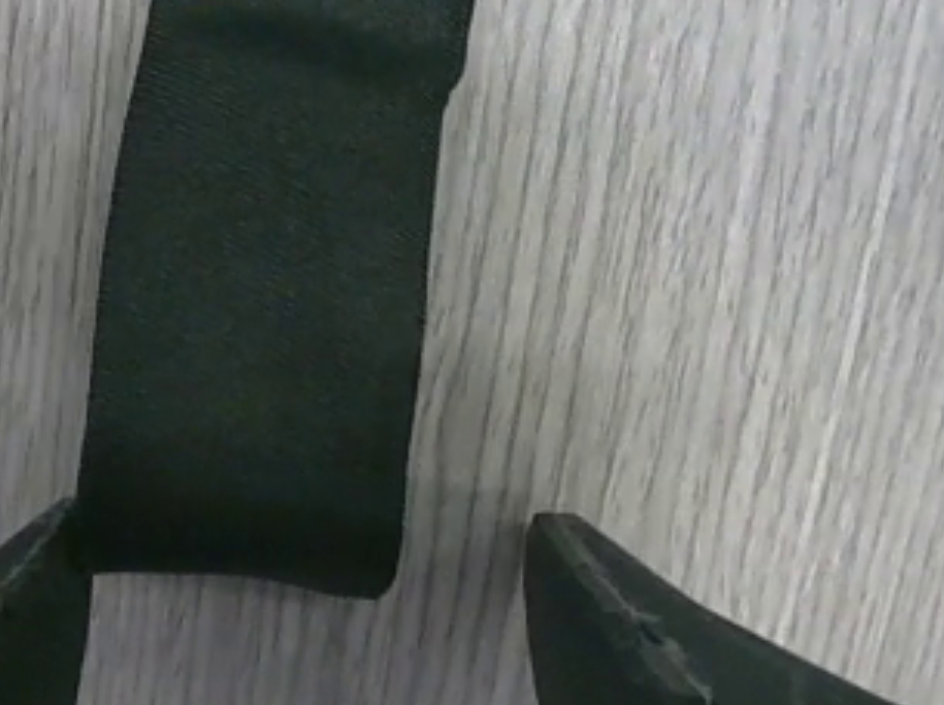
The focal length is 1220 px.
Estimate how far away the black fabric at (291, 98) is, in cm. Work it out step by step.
Actual span: about 3.5 cm
Edges: (141, 74), (438, 122)
Span in pixels = sqrt((438 - 141)^2 + (122 - 74)^2) = 301 px
Distance from the camera = focal length * actual span / span in pixels = 1220 * 3.5 / 301 = 14.2 cm
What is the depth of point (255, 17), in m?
0.14
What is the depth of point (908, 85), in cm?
14.1
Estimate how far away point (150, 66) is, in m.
0.14
